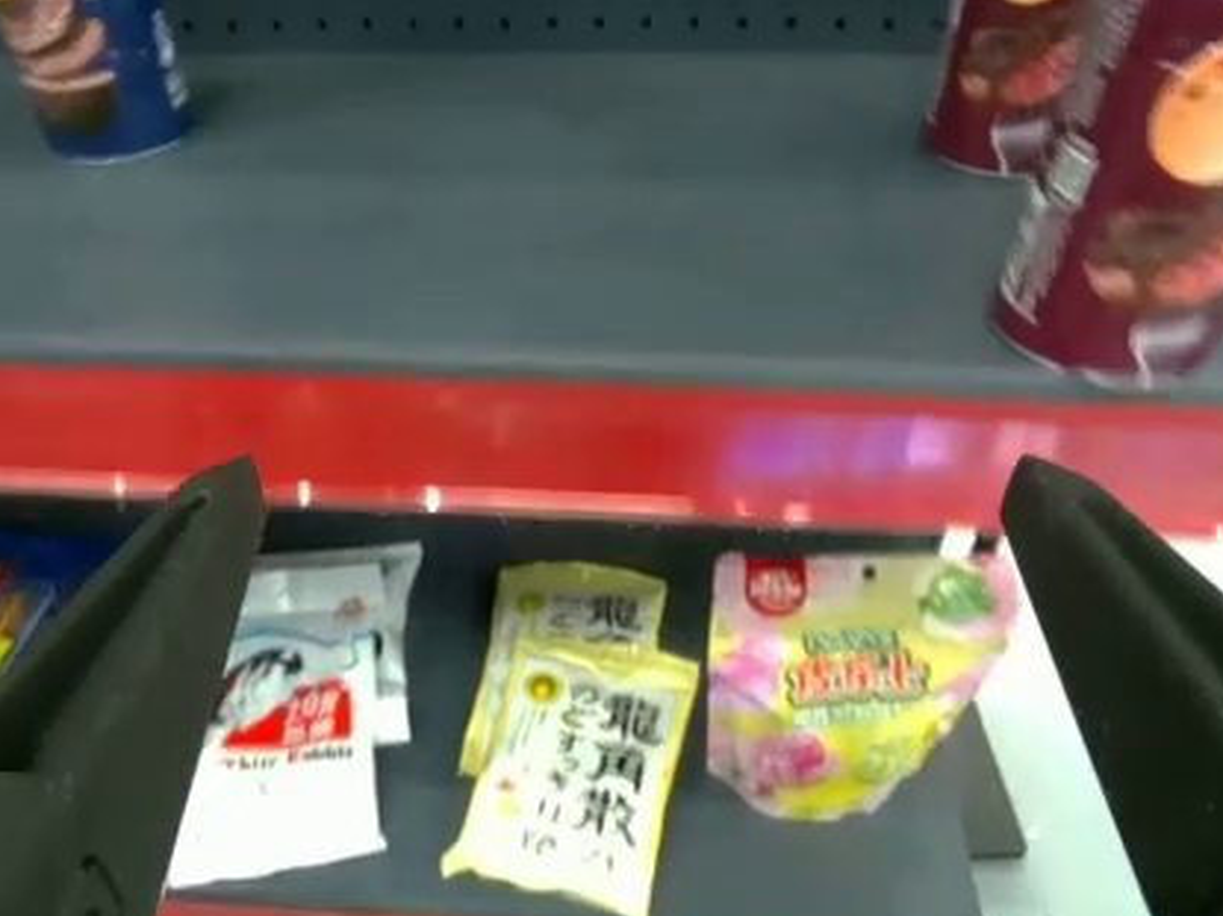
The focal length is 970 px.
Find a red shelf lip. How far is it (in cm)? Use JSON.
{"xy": [750, 455], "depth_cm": 29.8}
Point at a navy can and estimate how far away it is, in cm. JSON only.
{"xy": [89, 39], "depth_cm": 39.0}
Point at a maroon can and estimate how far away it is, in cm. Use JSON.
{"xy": [1221, 78], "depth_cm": 23.1}
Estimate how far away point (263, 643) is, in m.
0.69
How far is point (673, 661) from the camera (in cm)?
71.2
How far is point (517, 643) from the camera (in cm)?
72.5
